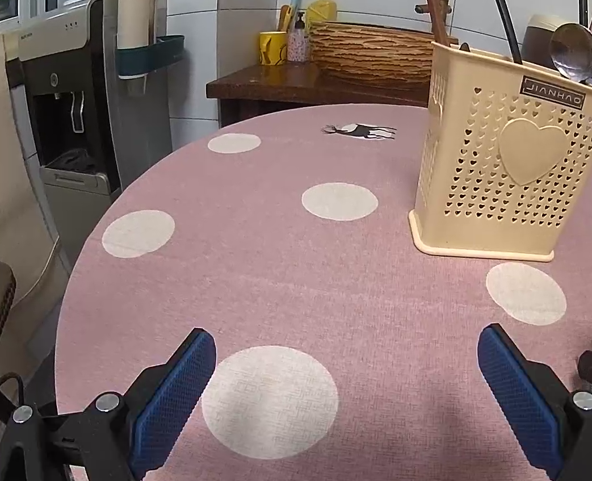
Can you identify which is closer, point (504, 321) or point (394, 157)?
point (504, 321)

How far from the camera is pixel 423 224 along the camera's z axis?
256 mm

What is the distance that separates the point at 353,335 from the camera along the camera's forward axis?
200 millimetres

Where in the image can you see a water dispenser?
(79, 90)

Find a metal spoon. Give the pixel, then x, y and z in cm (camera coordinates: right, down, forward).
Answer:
(574, 50), at (21.3, -15.2, 17.7)

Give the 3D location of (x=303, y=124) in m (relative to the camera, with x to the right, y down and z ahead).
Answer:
(0.008, -0.173, 0.500)

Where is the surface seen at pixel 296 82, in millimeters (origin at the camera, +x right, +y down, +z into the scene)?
(-9, -370, 760)

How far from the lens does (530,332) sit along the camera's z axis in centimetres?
18.9

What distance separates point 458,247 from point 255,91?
2.102 feet

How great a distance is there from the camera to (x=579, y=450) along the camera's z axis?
43 millimetres

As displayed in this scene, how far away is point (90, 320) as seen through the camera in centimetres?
20.6

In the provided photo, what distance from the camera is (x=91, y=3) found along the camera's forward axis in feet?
1.621

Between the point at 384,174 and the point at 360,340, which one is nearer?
the point at 360,340

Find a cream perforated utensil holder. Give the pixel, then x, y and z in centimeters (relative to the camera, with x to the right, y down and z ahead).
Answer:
[511,170], at (14.6, -4.9, 20.3)

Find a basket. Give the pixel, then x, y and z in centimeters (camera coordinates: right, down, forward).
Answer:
(374,47), at (15.5, -40.7, 64.2)

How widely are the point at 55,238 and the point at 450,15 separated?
4.733 feet

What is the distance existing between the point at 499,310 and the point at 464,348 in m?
0.048

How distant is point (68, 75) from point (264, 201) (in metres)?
0.655

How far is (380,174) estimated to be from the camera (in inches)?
14.50

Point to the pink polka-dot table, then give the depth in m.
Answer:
(289,260), 0.255 m

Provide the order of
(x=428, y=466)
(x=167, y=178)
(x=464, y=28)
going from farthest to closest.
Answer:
(x=464, y=28) → (x=167, y=178) → (x=428, y=466)

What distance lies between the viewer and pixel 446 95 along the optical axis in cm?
19.1
